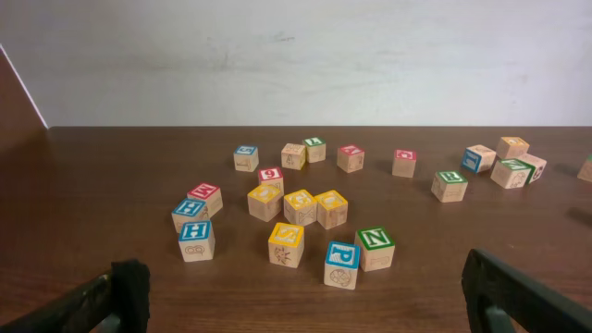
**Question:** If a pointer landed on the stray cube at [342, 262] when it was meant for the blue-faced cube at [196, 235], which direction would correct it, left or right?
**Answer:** left

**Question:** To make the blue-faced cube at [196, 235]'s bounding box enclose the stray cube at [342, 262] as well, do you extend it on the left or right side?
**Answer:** right

